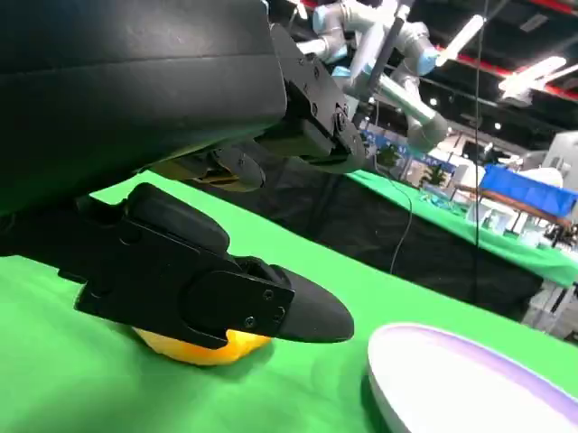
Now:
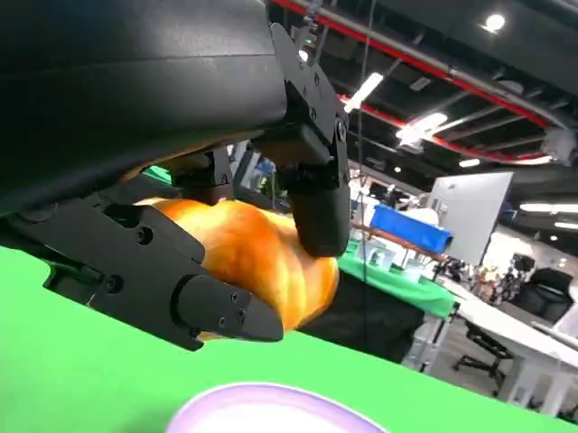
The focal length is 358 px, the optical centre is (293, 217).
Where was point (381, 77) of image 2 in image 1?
[484, 19]
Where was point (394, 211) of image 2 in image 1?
[510, 172]
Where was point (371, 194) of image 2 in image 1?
[464, 154]
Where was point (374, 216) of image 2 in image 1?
[485, 177]
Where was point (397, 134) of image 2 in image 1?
[500, 86]
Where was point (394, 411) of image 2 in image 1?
[537, 368]
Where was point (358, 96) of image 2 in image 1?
[454, 45]
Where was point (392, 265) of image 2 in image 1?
[505, 229]
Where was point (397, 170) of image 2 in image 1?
[498, 126]
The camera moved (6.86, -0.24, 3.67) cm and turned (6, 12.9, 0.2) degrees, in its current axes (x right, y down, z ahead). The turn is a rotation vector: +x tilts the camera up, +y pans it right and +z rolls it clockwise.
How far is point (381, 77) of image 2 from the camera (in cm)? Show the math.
In image 1: (484, 19)
Lens distortion: small
Corrected for the turn = (484, 19) rotated by (-6, -12.9, -0.2) degrees = (383, 79)
Shift in x = 383 - 381 = 2 px, too small to triangulate
Depth by eye ≈ 580.9 cm
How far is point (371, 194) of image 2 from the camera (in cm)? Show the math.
In image 1: (464, 154)
Lens distortion: small
Corrected for the turn = (464, 154) rotated by (-6, -12.9, -0.2) degrees = (372, 195)
Shift in x = 372 - 371 = 1 px, too small to triangulate
Depth by eye ≈ 643.0 cm
